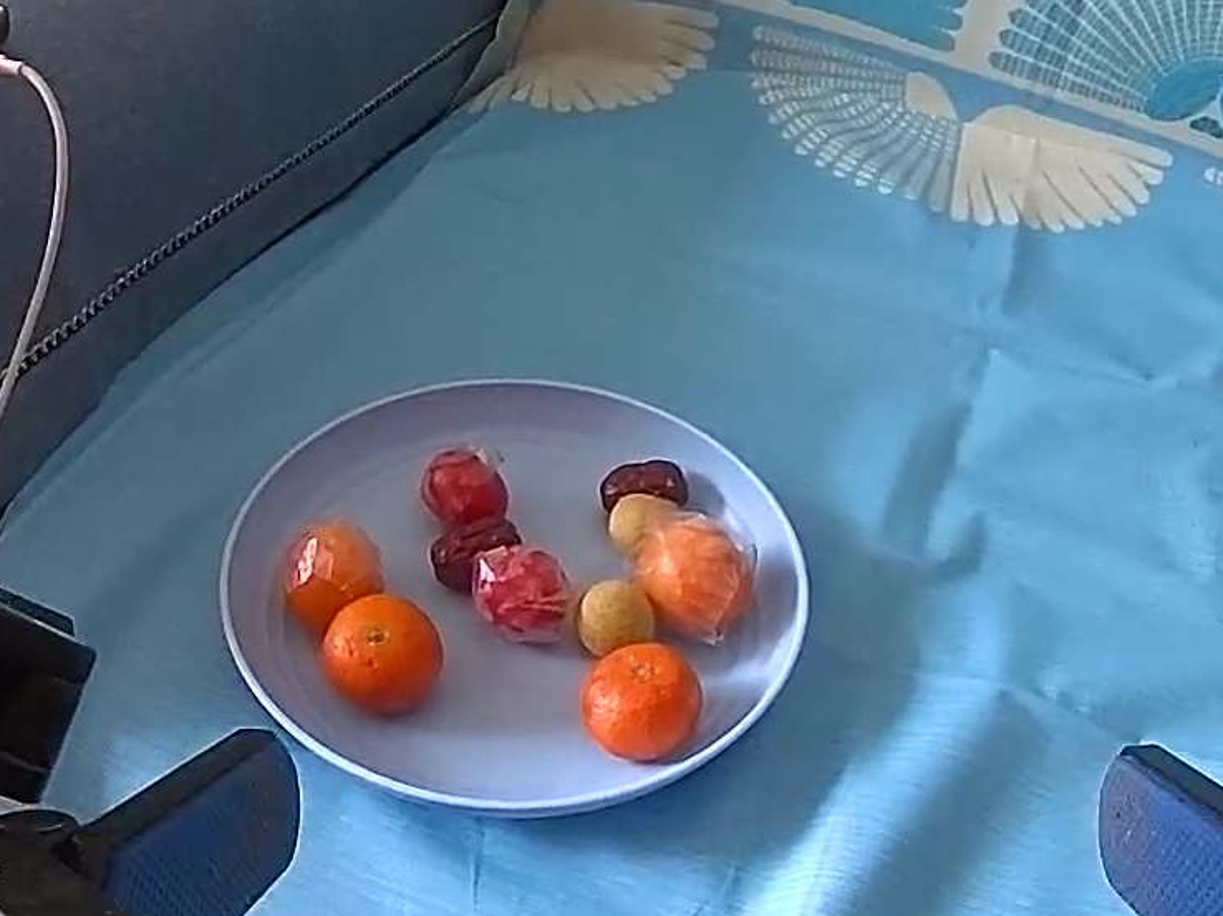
(1) Moving the blue cloth at x=1102, y=487 horizontally to reach the small round tan-brown fruit at x=613, y=615: right or left?
1) left 2) right
Solution: 1) left
(2) Which is it in the photo: is the blue cloth at x=1102, y=487 to the left or to the right of the pale blue plate at x=494, y=741?
1) right 2) left
Solution: 1) right
(3) Would a finger opening of 3.9 inches be too small for the pale blue plate at x=494, y=741?
1) Yes 2) No
Solution: 1) Yes
(4) The blue cloth at x=1102, y=487 won't move. To reach it, does the pale blue plate at x=494, y=741 go up or down in the image?
1) down 2) up
Solution: 2) up
